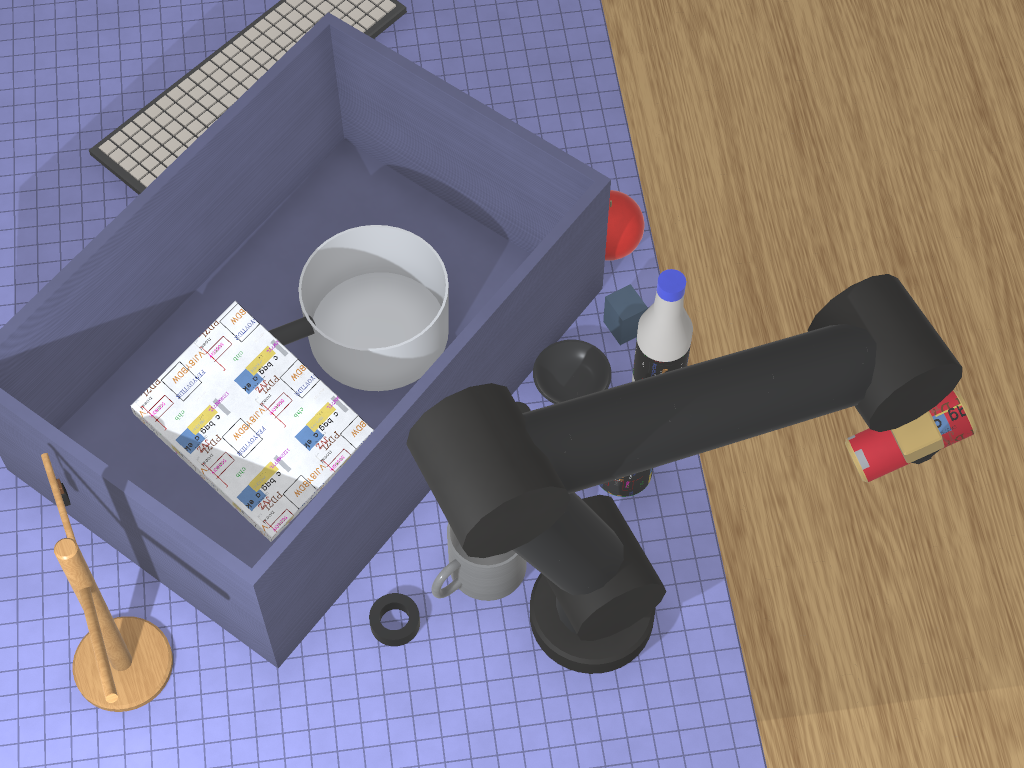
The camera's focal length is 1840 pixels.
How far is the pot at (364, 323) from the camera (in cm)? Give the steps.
Actual size ≈ 19.1 cm
Edge pixels: (335, 379), (414, 234)
Size in pixels = √((414 − 335)² + (379 − 234)²) = 165 px
Distance = focal length × actual size / size in pixels = 1840 × 19.1 / 165 = 213.0 cm
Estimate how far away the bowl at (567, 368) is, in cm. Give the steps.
Actual size ≈ 8.7 cm
Edge pixels: (534, 378), (606, 358)
Size in pixels = √((606 − 534)² + (378 − 358)²) = 75 px
Distance = focal length × actual size / size in pixels = 1840 × 8.7 / 75 = 213.4 cm
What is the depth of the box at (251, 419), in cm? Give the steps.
Actual size ≈ 15.9 cm
Edge pixels: (200, 475), (303, 364)
Size in pixels = √((303 − 200)² + (475 − 364)²) = 151 px
Distance = focal length × actual size / size in pixels = 1840 × 15.9 / 151 = 193.7 cm
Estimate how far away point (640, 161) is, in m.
3.29
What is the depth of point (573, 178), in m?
2.04
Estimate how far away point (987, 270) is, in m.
3.18
